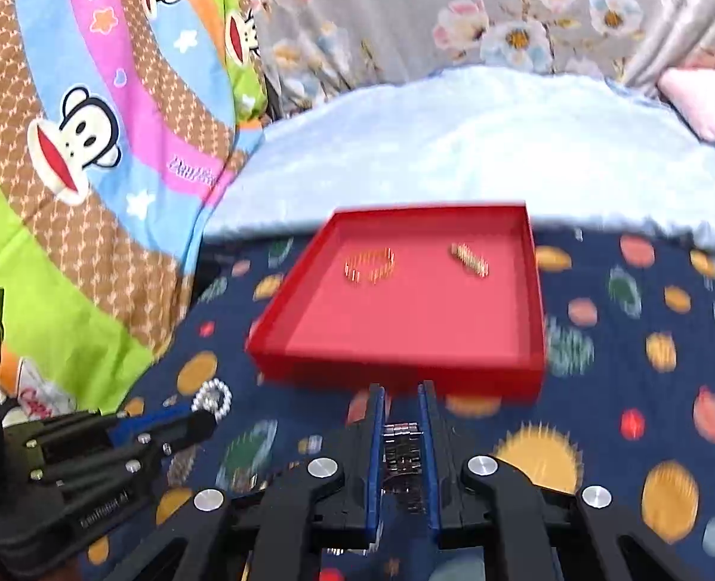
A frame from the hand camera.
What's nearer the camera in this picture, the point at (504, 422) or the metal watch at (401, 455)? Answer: metal watch at (401, 455)
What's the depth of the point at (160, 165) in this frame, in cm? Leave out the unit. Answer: 61.5
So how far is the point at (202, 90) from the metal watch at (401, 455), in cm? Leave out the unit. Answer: 90.0
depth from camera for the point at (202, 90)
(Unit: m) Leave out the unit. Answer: 0.727
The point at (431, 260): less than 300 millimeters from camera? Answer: no
